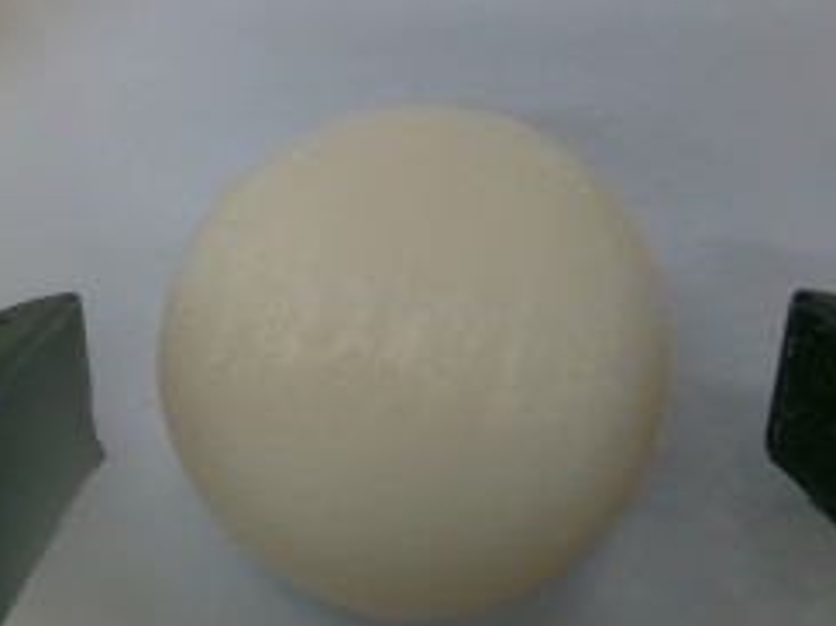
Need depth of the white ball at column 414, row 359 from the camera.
roughly 8.9 centimeters

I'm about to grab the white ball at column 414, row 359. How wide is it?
roughly 6.3 centimeters

